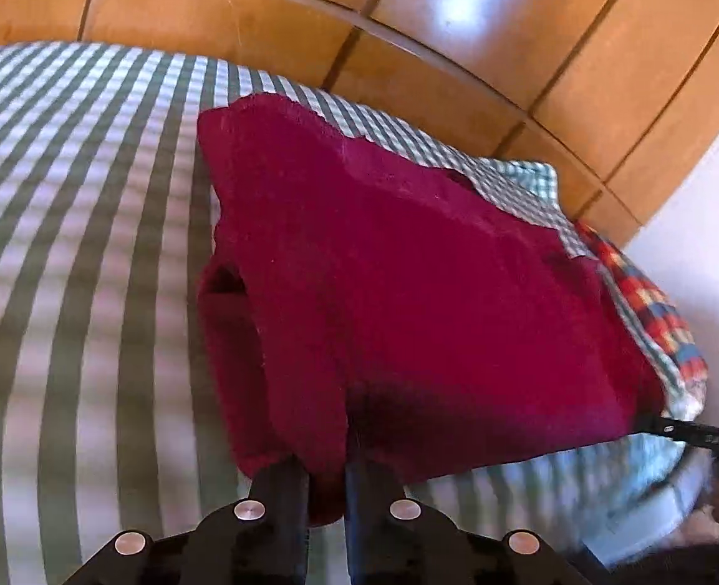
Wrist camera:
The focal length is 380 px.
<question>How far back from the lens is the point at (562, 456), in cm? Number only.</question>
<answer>23.7</answer>
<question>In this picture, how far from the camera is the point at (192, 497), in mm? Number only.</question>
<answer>107</answer>
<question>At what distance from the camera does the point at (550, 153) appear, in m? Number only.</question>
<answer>0.775</answer>
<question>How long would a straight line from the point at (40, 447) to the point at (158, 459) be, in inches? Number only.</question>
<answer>1.8</answer>
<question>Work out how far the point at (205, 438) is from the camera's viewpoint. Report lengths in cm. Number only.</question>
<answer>12.5</answer>
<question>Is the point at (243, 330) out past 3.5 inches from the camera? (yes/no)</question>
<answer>yes</answer>
